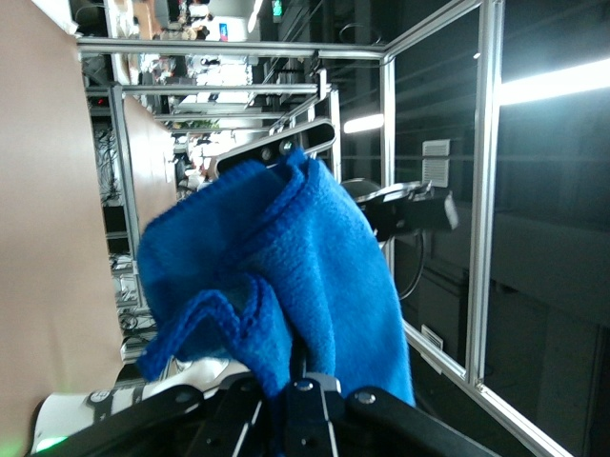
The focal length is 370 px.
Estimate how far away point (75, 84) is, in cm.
116.8
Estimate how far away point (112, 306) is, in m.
1.303
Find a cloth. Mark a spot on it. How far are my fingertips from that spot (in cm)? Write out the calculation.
Where the fingertips would meet: pixel (284, 372), depth ≈ 16.4 cm
Cloth: pixel (282, 264), depth ≈ 13.2 cm
Ahead = object depth - fingertip depth = 13.2 - 16.4 = -3.2 cm
Right of the fingertips ≈ 0.1 cm
Down from the fingertips ≈ -5.1 cm
Straight-line distance = sqrt(ahead^2 + right^2 + down^2) = sqrt((-3.2)^2 + 0.1^2 + (-5.1)^2) = 6.0 cm
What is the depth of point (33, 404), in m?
0.738
